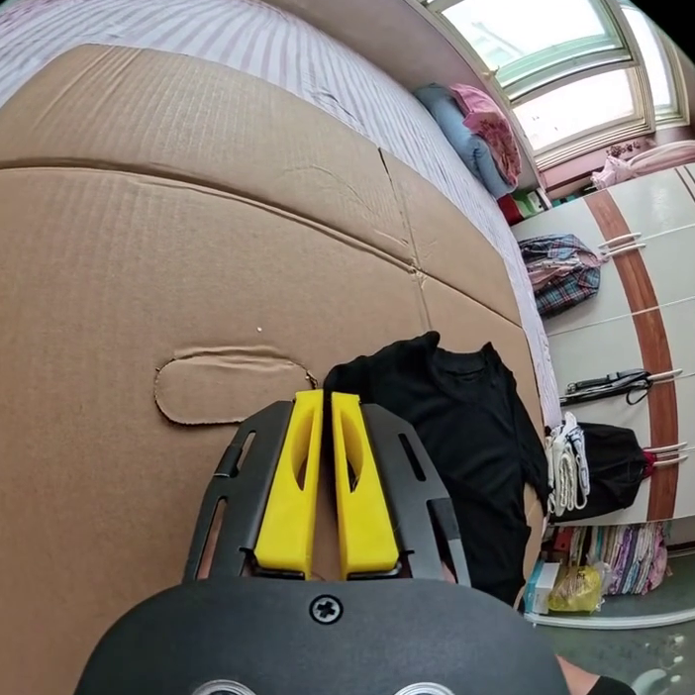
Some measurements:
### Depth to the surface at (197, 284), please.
around 18.9 centimetres

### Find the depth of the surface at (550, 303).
around 206.8 centimetres

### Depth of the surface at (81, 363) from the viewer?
around 11.8 centimetres

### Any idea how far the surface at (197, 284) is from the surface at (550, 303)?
around 267.1 centimetres

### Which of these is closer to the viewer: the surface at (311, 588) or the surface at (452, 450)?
the surface at (311, 588)

